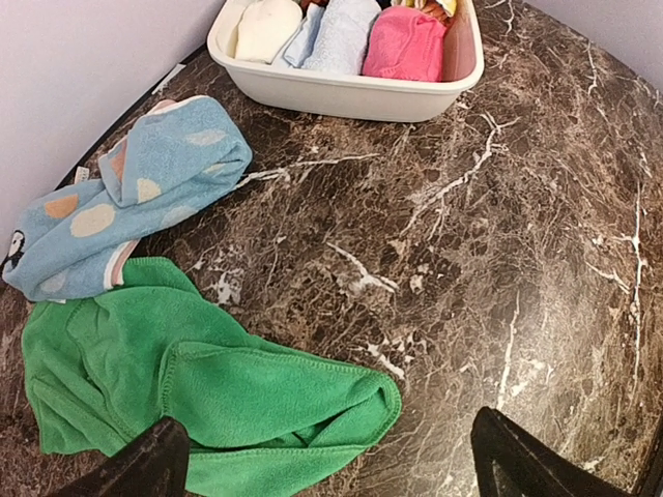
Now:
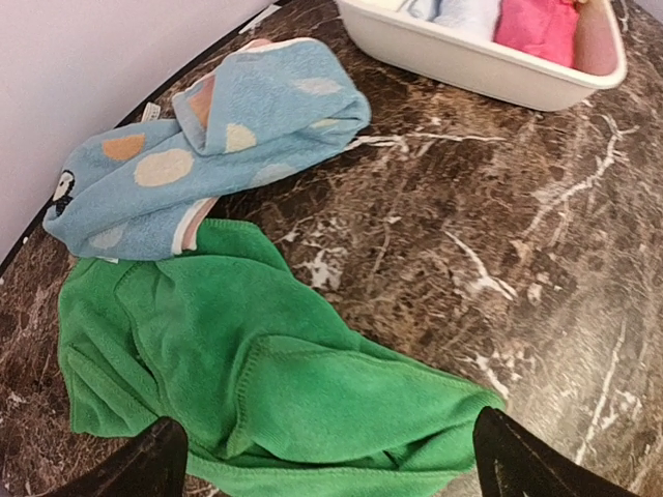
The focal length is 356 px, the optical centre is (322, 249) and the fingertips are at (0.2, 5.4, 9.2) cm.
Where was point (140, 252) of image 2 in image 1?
[80, 290]
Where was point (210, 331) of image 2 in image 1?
[139, 347]
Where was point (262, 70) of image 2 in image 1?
[163, 130]
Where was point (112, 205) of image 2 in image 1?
[55, 255]
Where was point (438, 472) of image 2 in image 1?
[341, 447]
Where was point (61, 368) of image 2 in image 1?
[29, 399]
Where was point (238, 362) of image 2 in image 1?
[162, 369]
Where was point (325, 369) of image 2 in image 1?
[229, 365]
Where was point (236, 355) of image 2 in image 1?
[161, 364]
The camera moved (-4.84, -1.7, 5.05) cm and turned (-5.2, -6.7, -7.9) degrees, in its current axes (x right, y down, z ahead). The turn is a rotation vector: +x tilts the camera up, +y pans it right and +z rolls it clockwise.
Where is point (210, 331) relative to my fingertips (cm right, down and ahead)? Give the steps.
In image 1: (139, 347)
Lens distortion: too large to triangulate
Estimated depth ≈ 21.2 cm
Right of the camera ≈ -7.0 cm
Down from the camera ≈ 5.1 cm
From the fingertips = (right, down, depth) − fingertips = (-7.0, 5.1, 21.2) − (0.2, 5.4, 9.2) = (-7.2, -0.3, 12.0) cm
Between the fingers? no
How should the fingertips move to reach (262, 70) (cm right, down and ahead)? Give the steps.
In image 1: (163, 130)
Lens distortion: too large to triangulate
Estimated depth ≈ 24.5 cm
Right of the camera ≈ -4.6 cm
Down from the camera ≈ -13.6 cm
From the fingertips = (right, down, depth) − fingertips = (-4.6, -13.6, 24.5) − (0.2, 5.4, 9.2) = (-4.8, -19.0, 15.3) cm
Between the fingers? no
